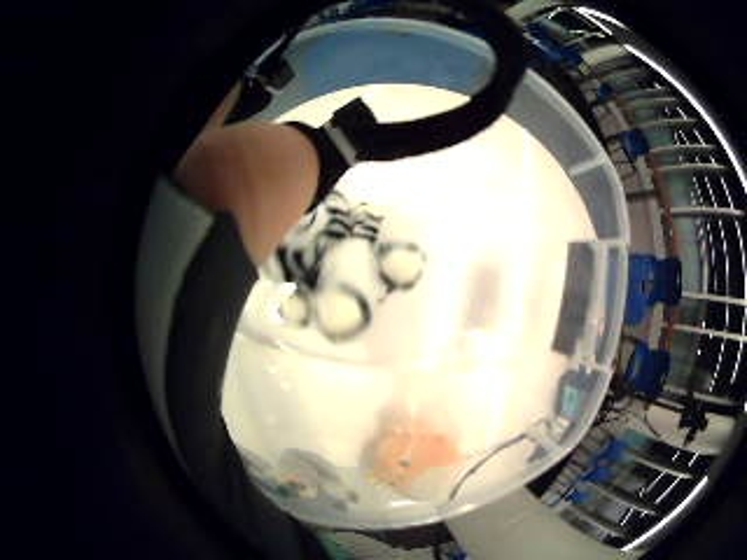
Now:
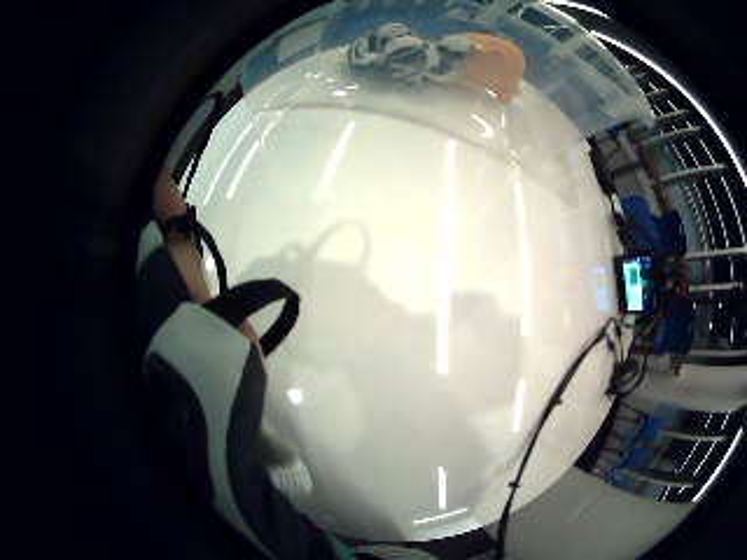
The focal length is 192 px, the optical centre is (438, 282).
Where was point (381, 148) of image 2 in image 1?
[342, 396]
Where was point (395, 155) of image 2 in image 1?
[353, 400]
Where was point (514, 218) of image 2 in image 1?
[444, 414]
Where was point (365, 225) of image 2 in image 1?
[346, 437]
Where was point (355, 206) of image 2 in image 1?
[339, 431]
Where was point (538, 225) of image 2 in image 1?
[466, 409]
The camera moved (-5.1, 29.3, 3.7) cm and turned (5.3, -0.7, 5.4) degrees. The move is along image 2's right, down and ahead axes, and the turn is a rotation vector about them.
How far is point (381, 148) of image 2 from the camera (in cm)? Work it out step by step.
In image 1: (342, 396)
Lens distortion: too large to triangulate
Depth by eye ≈ 14.1 cm
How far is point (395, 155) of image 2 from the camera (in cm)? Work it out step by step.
In image 1: (353, 400)
Lens distortion: too large to triangulate
Depth by eye ≈ 14.6 cm
